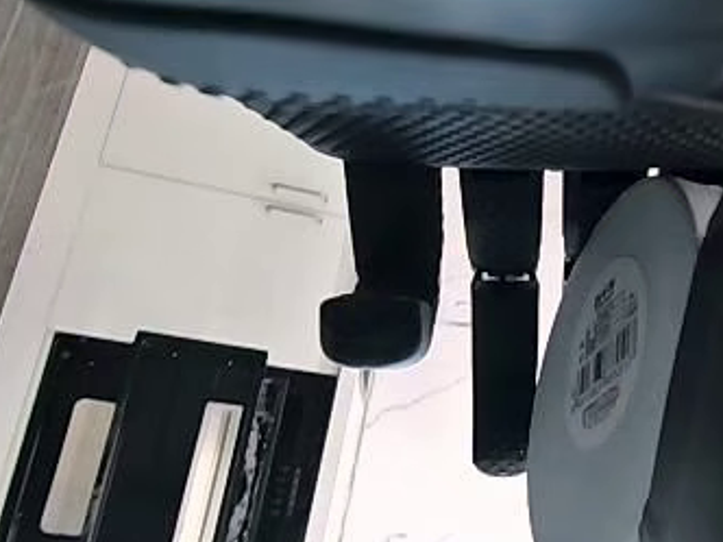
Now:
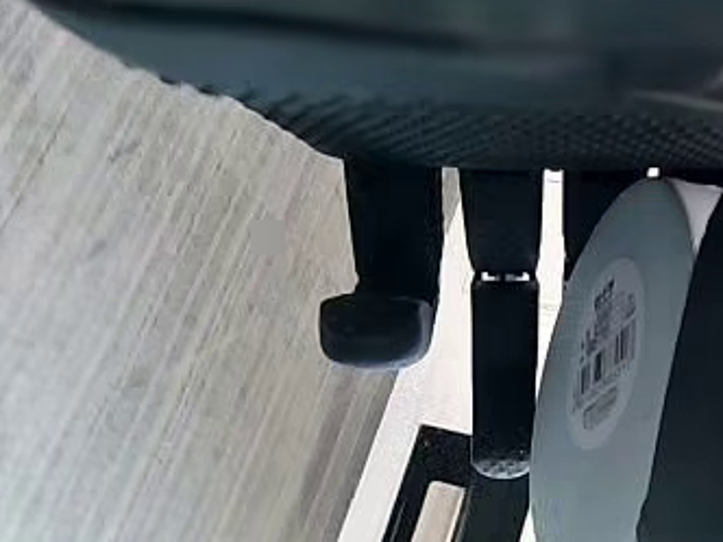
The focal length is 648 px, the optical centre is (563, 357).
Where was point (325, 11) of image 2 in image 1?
on the gripper
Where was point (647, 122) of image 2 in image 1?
on the gripper
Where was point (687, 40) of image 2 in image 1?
on the gripper
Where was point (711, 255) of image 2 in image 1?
on the gripper
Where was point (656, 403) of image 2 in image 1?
on the gripper
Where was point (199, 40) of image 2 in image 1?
on the gripper
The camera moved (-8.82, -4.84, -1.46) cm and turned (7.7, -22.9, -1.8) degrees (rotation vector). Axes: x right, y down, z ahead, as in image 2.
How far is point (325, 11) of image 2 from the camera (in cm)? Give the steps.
Same point in image 1: it moves with the camera, so can't triangulate
Depth ≈ 4.6 cm
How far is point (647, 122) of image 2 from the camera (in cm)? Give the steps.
Same point in image 1: it moves with the camera, so can't triangulate
Depth ≈ 8.1 cm
